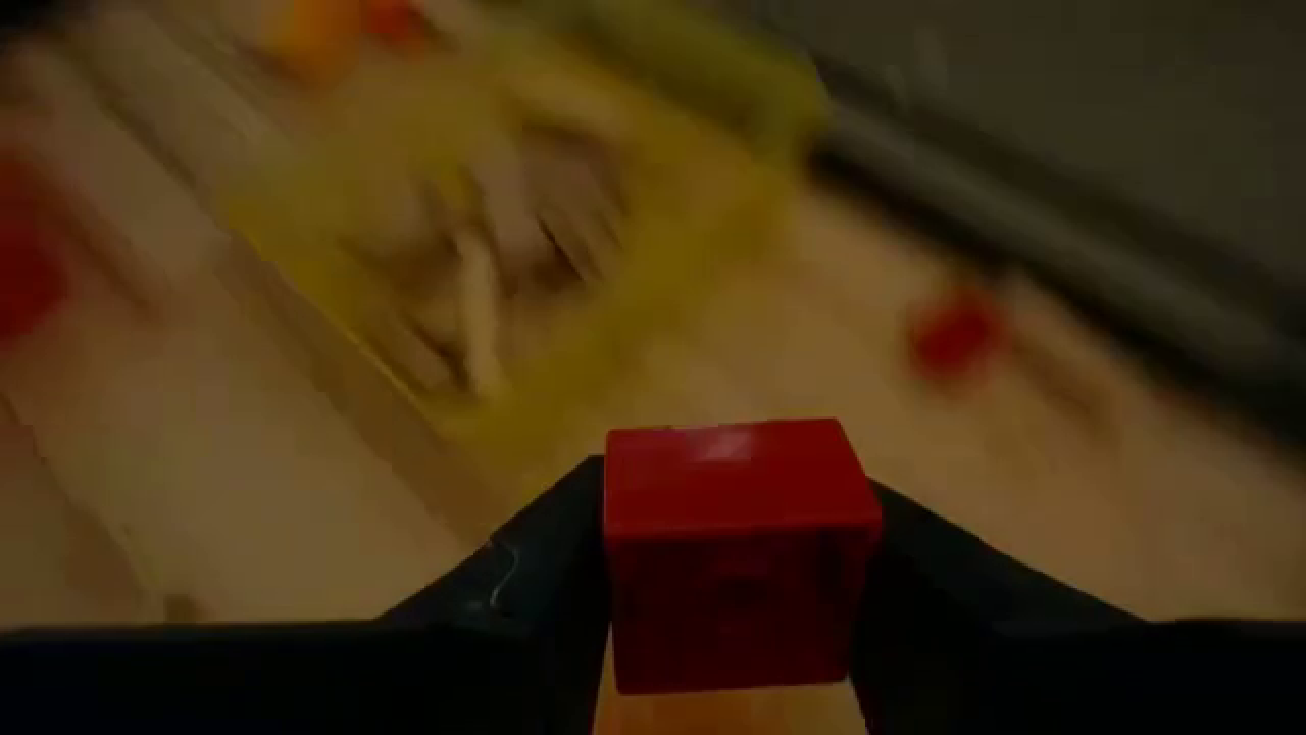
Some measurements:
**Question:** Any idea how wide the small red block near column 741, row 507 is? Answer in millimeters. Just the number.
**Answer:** 32

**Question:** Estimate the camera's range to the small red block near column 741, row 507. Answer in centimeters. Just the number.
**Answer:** 7.9

